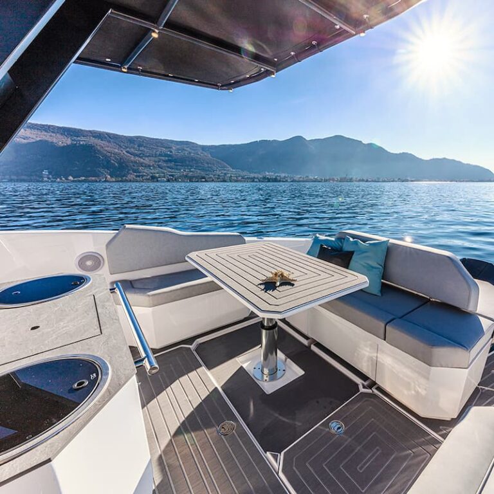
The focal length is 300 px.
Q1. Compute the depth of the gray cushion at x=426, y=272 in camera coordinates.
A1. 1.97 metres

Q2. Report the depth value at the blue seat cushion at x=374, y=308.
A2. 1.85 metres

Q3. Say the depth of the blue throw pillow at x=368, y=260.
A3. 2.15 metres

